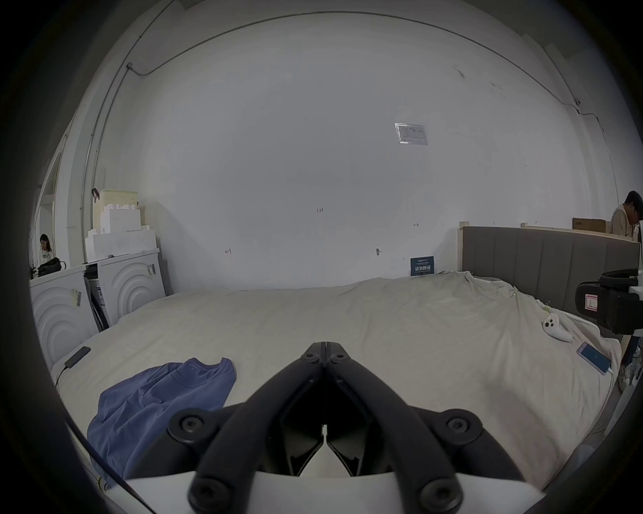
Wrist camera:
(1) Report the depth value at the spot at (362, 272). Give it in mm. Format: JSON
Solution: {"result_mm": 1211}
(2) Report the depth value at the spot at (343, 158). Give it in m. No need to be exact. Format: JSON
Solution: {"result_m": 1.12}
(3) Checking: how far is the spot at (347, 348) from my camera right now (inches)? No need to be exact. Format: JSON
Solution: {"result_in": 20}
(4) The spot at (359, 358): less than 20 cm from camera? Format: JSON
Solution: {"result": false}
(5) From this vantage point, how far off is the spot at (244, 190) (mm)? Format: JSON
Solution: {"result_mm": 1170}
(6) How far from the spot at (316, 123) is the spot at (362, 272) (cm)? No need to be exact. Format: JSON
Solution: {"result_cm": 103}
